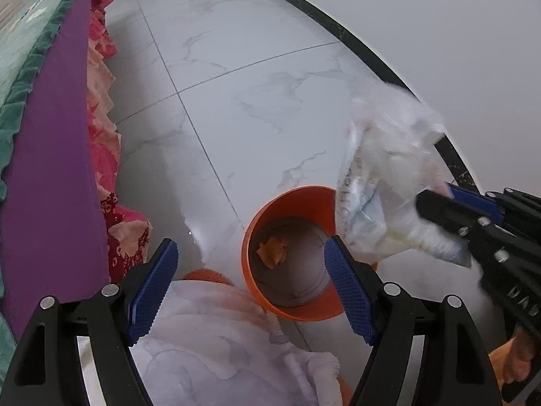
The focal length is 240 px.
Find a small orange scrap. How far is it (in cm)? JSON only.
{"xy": [273, 252], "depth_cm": 53.2}
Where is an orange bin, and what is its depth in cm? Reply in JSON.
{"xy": [311, 203], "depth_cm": 44.9}
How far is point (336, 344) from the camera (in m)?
0.504
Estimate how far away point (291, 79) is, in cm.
81.8
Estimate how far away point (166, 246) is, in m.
0.105
